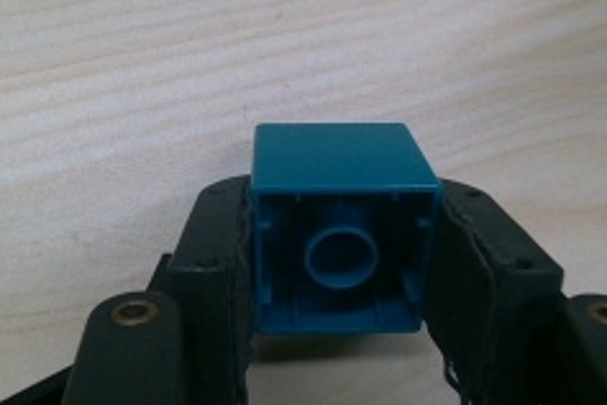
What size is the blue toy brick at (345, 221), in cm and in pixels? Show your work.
Physical span ~ 3.6 cm
Opposite edges: (345, 124), (345, 331)
Apparent span = 331 - 124 = 207 px
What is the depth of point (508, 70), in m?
0.138
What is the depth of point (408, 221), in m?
0.090
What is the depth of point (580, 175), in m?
0.130
